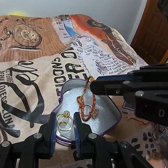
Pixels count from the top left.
ok so the newspaper-print cloth near (31, 81) and pixel (14, 107), which one is further away from the camera in this shot
Answer:
The newspaper-print cloth near (31, 81)
Which of these two is further from the camera: pixel (31, 133), the heart-shaped tin near (70, 85)?
Answer:
The heart-shaped tin near (70, 85)
Pixel (109, 77) is how far from the camera? Answer in mm.
Answer:
Around 122 mm
please estimate depth for pixel (123, 138)
Answer in mm.
Answer:
Around 136 mm
